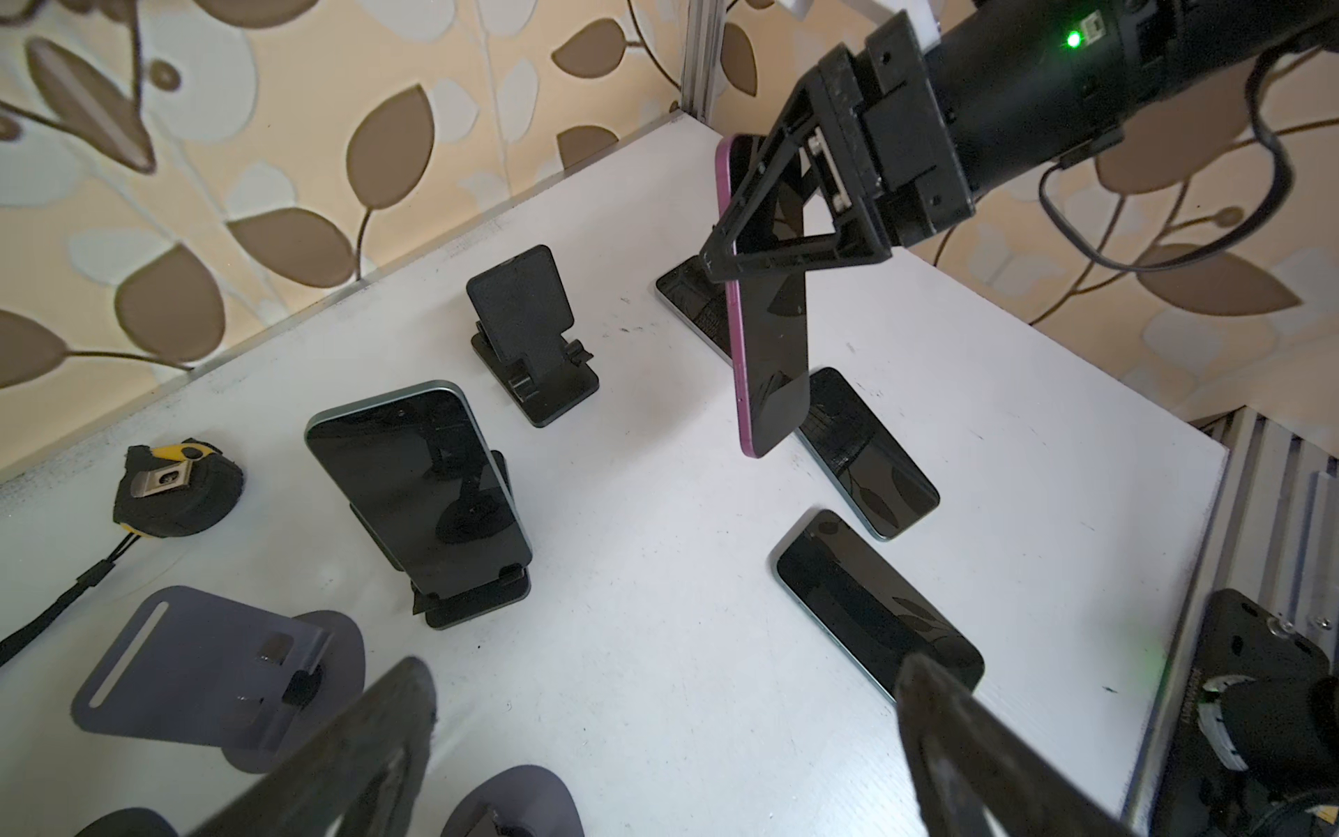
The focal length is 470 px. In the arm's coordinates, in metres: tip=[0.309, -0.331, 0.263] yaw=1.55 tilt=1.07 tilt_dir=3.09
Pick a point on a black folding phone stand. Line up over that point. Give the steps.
Black folding phone stand: at (532, 333)
Going straight down, the gripper lands at: (637, 739)
Gap right in the picture ≈ -0.092 m
Gap up in the picture ≈ 0.250 m
Picture right, in the arm's axes = (cos(yaw), sin(yaw)) = (cos(1.55), sin(1.55)) = (0.021, 1.000)
Picture up, in the arm's axes = (-sin(yaw), cos(yaw)) = (-1.000, 0.021)
Move = gap right · picture right + gap up · picture up = -0.092 · (0.021, 1.000) + 0.250 · (-1.000, 0.021) = (-0.252, -0.087) m
New position = tip + move = (0.309, -0.331) + (-0.252, -0.087) = (0.057, -0.418) m
Distance to move = √((-0.252)² + (-0.087)²) = 0.267 m
Lined up before the move (within 0.02 m)? 0.267 ≥ 0.02, so no
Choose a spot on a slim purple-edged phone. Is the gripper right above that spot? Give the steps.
Slim purple-edged phone: at (771, 377)
Going straight down, the gripper lands at: (637, 739)
Gap right in the picture ≈ 0.064 m
Gap up in the picture ≈ 0.147 m
Picture right, in the arm's axes = (cos(yaw), sin(yaw)) = (cos(1.55), sin(1.55)) = (0.021, 1.000)
Picture up, in the arm's axes = (-sin(yaw), cos(yaw)) = (-1.000, 0.021)
Move = gap right · picture right + gap up · picture up = 0.064 · (0.021, 1.000) + 0.147 · (-1.000, 0.021) = (-0.146, 0.067) m
New position = tip + move = (0.309, -0.331) + (-0.146, 0.067) = (0.163, -0.264) m
Distance to move = √((-0.146)² + 0.067²) = 0.161 m
Lined up (within 0.02 m)? 0.161 ≥ 0.02, so no
